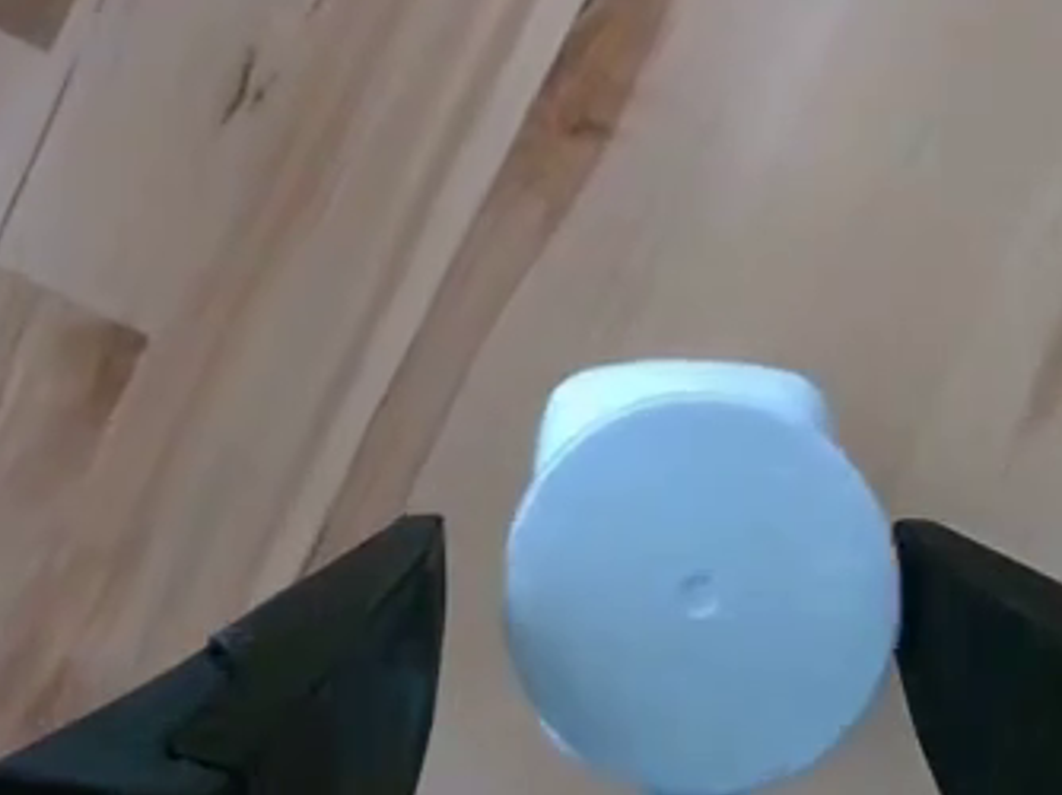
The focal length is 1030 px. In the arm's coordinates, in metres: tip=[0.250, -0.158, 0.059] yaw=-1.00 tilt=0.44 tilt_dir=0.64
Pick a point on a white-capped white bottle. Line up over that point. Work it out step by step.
White-capped white bottle: pixel (704, 589)
Going straight down, the gripper lands at: (687, 569)
Offset right in the image ≈ 0.000 m
Offset up in the image ≈ -0.001 m
Image right, in the arm's axes = (cos(yaw), sin(yaw)) = (cos(-1.00), sin(-1.00)) = (0.540, -0.841)
Image up, in the arm's axes = (-sin(yaw), cos(yaw)) = (0.841, 0.540)
Move = offset right × image right + offset up × image up = 0.000 × (0.540, -0.841) + (-0.001) × (0.841, 0.540) = (-0.001, -0.001) m
Goal = tip + move = (0.250, -0.158) + (-0.001, -0.001) = (0.249, -0.159) m
Length of the move = √((-0.001)² + (-0.001)²) = 0.001 m
Lined up to begin with (within 0.02 m)? 0.001 < 0.02, so yes
